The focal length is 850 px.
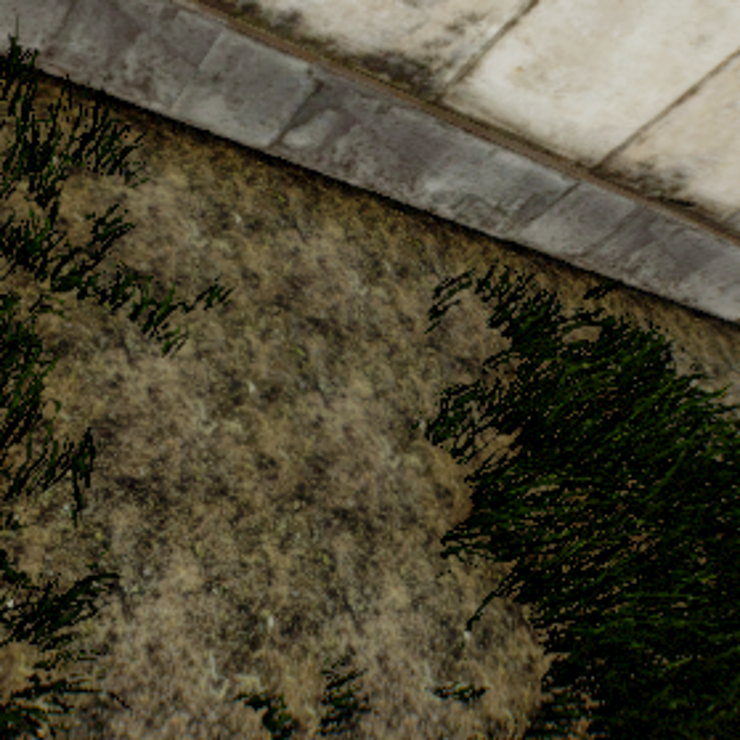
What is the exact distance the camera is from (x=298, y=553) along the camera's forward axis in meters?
3.61

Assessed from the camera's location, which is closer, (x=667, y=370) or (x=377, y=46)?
(x=377, y=46)

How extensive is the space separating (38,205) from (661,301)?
4.93m

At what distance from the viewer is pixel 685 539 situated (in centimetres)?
488

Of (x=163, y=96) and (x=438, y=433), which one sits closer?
(x=163, y=96)

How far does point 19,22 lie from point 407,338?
2.54 meters

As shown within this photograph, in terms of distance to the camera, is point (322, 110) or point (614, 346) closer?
point (322, 110)

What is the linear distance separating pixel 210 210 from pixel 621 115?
2.35 metres

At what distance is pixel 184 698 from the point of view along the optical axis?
3043 millimetres

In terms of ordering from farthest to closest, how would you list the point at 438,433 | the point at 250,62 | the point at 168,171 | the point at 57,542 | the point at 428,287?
the point at 428,287 → the point at 438,433 → the point at 168,171 → the point at 250,62 → the point at 57,542

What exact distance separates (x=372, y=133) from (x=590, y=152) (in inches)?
53.1

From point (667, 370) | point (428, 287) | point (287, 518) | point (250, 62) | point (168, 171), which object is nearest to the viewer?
point (287, 518)

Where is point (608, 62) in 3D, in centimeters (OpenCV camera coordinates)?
(123, -162, 438)

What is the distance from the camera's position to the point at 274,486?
3.69m

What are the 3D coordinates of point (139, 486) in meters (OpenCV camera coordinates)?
(-0.90, 0.43, 3.29)

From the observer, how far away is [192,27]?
3685 mm

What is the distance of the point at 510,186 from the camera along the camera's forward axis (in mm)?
5078

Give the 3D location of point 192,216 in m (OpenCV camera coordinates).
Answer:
(-0.90, -0.78, 4.14)

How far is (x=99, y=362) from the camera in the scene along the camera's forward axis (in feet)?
11.2

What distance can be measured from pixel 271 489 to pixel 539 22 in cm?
256

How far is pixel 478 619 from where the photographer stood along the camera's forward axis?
3826 millimetres

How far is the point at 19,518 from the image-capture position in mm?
2756

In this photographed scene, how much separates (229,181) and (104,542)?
2118mm
